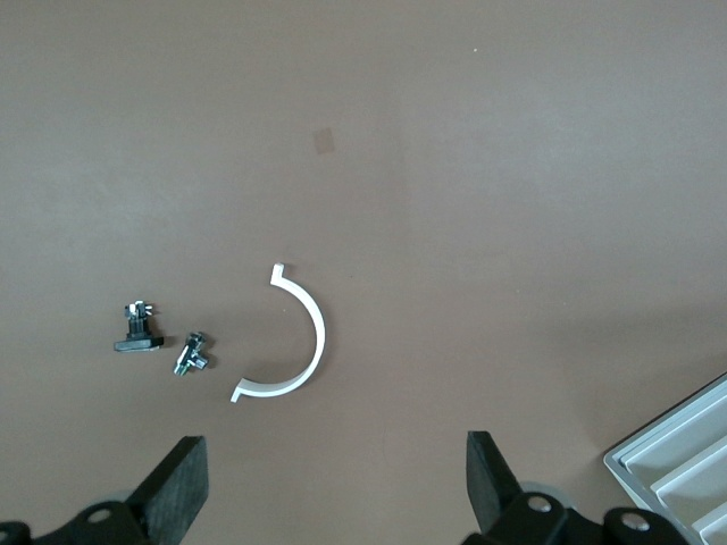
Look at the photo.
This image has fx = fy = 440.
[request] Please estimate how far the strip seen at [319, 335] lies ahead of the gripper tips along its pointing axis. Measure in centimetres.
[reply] 40.5 cm.
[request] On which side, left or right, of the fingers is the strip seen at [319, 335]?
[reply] Left.
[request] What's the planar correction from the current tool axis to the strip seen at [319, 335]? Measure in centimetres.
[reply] Left by 5.2 cm, down by 4.9 cm.
